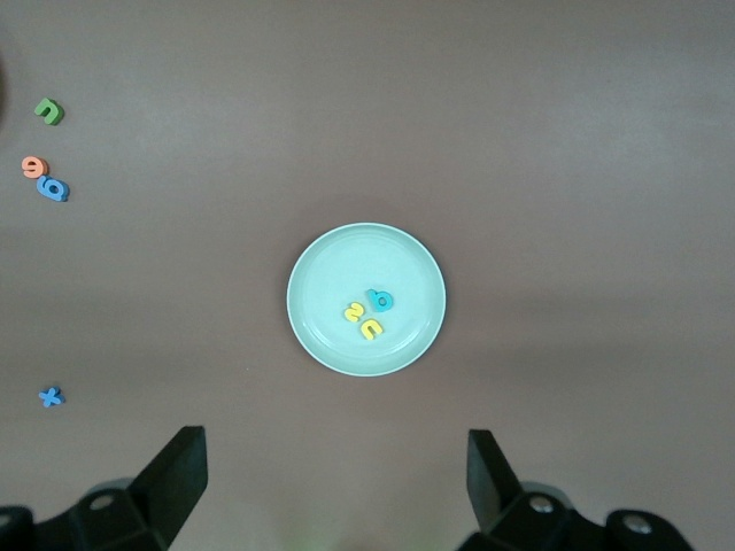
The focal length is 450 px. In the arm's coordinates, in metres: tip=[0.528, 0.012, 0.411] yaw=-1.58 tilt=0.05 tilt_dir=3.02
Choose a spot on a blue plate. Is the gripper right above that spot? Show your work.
Blue plate: pixel (365, 299)
Where the gripper would land: (360, 271)
Error right in the image ≈ 0.006 m
Error up in the image ≈ -0.036 m
Image right, in the arm's axes = (cos(yaw), sin(yaw)) = (cos(-1.58), sin(-1.58)) = (-0.009, -1.000)
Image up, in the arm's axes = (-sin(yaw), cos(yaw)) = (1.000, -0.009)
Move = error right × image right + error up × image up = 0.006 × (-0.009, -1.000) + (-0.036) × (1.000, -0.009) = (-0.036, -0.006) m
Goal = tip + move = (0.528, 0.012) + (-0.036, -0.006) = (0.492, 0.006) m
Length of the move = √((-0.036)² + (-0.006)²) = 0.036 m
Lined up (within 0.02 m)? 0.036 ≥ 0.02, so no
